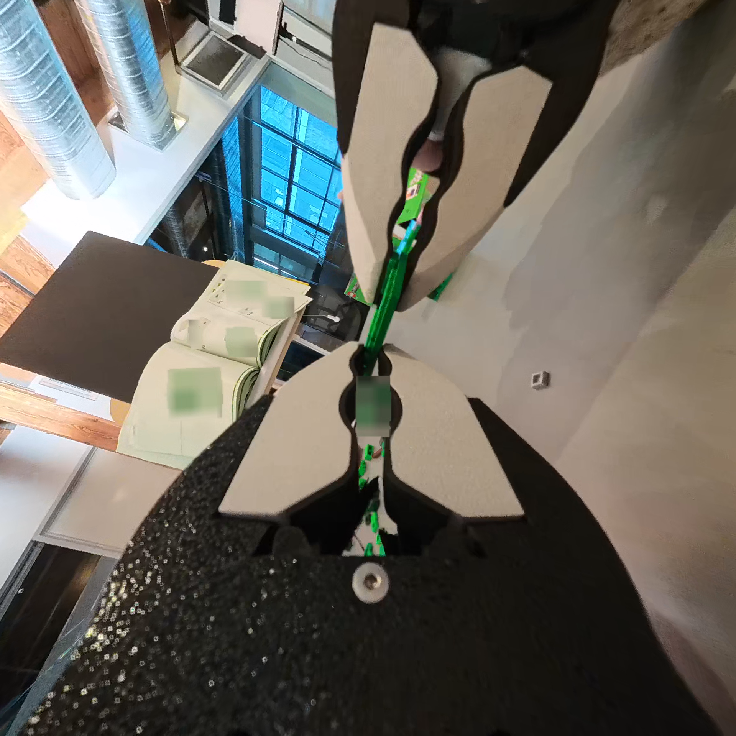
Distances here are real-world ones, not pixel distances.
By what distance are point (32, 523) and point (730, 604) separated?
4.460 m

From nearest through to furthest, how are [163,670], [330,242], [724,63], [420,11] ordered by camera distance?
[163,670], [420,11], [724,63], [330,242]

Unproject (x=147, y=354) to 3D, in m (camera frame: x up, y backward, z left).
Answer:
(0.023, -0.527, 0.376)

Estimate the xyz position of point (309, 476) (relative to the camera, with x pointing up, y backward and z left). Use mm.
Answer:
(-25, -71, 13)

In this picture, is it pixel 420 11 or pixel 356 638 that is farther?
pixel 420 11

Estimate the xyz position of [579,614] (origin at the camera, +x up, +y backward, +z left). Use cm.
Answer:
(-3.9, -4.9, -3.4)

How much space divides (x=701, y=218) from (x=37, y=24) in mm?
3075

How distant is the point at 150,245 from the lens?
11.231ft

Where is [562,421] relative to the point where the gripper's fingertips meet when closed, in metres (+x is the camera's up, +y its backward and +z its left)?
(-0.035, -0.002, -0.091)

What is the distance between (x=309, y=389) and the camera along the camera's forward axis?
0.098 meters

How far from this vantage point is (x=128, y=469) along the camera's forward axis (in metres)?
3.201

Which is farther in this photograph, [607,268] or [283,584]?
[607,268]

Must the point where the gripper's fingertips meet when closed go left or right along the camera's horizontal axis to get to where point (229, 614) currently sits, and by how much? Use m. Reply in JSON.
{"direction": "left", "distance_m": 0.022}

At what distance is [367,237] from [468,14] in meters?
0.077

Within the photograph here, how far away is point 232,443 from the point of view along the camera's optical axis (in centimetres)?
7.9

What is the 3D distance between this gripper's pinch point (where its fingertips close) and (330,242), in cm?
504.4

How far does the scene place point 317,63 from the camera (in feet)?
11.484

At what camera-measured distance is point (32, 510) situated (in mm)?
2880

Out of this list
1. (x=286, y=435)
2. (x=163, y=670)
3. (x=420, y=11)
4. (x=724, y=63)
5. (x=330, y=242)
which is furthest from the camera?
(x=330, y=242)

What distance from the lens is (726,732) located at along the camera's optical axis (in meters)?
0.073

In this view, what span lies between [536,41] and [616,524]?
16.9cm

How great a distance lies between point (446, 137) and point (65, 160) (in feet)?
10.678

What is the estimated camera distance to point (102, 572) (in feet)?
9.892

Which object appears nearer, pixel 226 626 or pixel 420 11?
pixel 226 626

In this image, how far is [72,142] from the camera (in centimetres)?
212.8

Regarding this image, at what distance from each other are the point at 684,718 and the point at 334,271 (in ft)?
15.752

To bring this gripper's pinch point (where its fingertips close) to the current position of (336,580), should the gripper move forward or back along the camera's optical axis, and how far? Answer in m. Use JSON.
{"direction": "back", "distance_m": 0.094}
